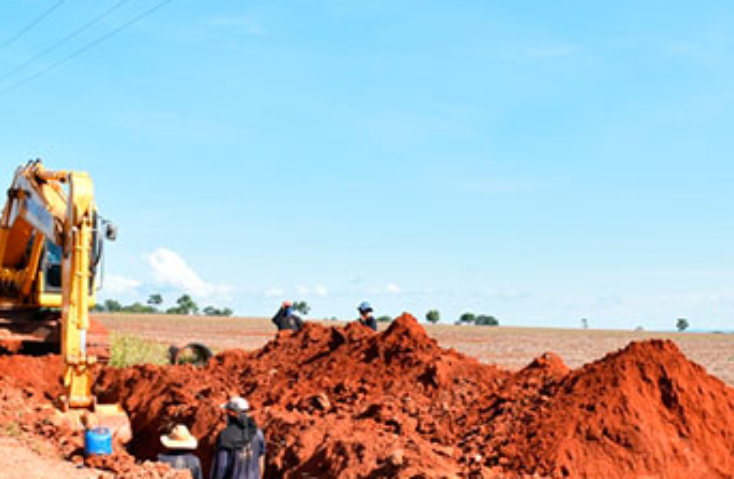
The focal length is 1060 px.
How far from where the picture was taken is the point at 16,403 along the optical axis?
16.1 meters

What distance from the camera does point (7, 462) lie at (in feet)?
38.0

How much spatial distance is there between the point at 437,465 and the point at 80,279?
7.67 meters

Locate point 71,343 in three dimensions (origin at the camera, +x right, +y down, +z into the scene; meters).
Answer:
(-4.12, 1.47, 14.95)

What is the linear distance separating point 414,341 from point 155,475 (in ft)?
18.0

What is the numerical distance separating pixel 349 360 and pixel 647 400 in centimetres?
592

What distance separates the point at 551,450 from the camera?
32.1 ft

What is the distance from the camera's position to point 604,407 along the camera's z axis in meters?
10.3

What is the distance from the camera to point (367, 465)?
9710mm

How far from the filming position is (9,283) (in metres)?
21.3

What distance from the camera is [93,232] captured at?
16.1m

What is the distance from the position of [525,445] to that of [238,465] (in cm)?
276

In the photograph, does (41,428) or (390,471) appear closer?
(390,471)

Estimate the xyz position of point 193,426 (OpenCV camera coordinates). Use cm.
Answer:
(-221, 240, 1348)

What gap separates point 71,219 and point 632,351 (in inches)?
342

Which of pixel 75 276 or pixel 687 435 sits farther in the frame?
pixel 75 276

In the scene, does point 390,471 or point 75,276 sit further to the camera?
point 75,276

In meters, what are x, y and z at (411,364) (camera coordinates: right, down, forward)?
(0.62, 1.74, 14.53)

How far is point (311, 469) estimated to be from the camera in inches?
408

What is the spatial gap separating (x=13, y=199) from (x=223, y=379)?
6.45m

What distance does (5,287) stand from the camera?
21322 millimetres
